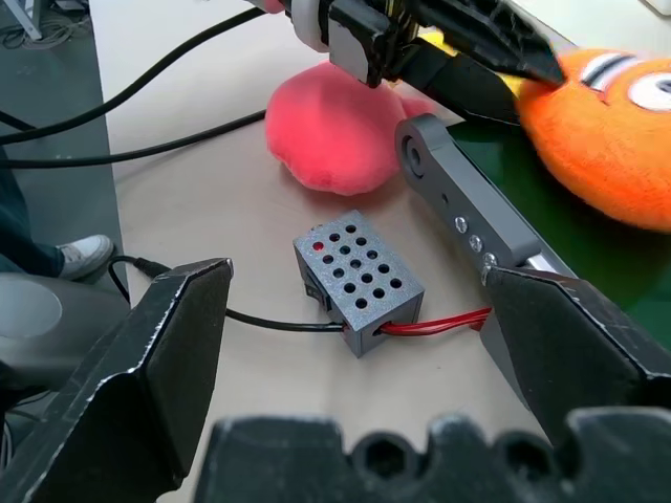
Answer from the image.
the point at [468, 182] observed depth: 17.5cm
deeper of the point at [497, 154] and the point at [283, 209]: the point at [283, 209]
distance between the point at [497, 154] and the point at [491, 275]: 10.7cm
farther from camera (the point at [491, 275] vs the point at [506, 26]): the point at [506, 26]
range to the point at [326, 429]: 4.9cm
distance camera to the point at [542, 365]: 7.8cm
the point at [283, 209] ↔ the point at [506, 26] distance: 15.2cm
